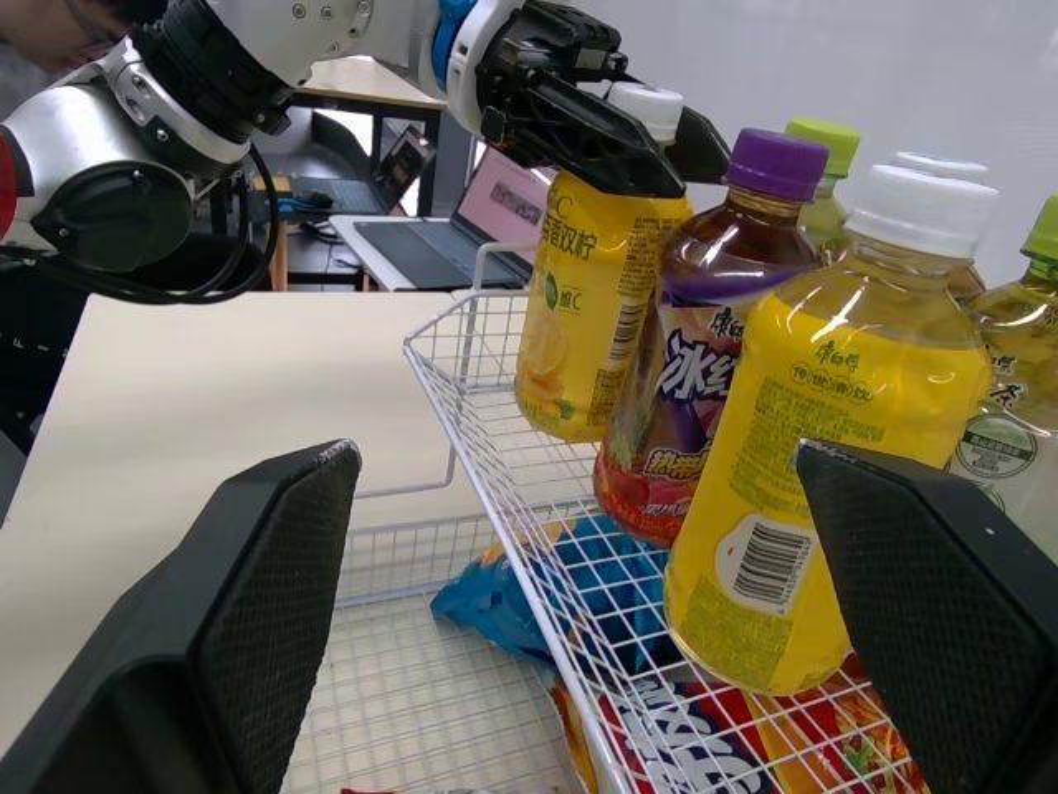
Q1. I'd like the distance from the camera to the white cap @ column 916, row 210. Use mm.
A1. 144 mm.

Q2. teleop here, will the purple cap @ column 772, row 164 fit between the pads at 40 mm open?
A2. Yes.

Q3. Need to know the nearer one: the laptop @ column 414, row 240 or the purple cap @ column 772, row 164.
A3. The purple cap.

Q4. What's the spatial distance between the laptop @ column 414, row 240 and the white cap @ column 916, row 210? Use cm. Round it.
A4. 121 cm.

